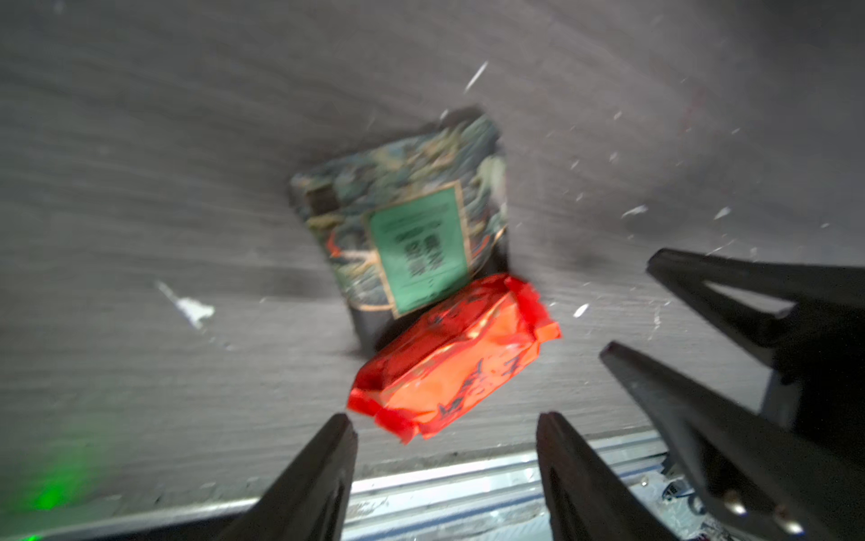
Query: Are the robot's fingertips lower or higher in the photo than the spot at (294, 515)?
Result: Higher.
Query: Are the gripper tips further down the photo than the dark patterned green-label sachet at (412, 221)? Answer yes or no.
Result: Yes.
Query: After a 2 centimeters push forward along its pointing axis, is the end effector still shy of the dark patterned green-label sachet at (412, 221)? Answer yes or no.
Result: Yes.
